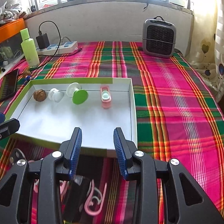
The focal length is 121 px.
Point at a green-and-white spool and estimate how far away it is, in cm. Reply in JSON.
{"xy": [78, 94], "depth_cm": 22.4}
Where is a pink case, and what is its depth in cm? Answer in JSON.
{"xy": [105, 97], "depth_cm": 21.8}
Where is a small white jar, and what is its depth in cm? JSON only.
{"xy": [56, 95], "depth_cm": 24.0}
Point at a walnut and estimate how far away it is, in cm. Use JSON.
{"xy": [39, 95], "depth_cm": 24.8}
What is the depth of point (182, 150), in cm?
14.8
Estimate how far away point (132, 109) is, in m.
0.20
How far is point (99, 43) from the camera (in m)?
0.49
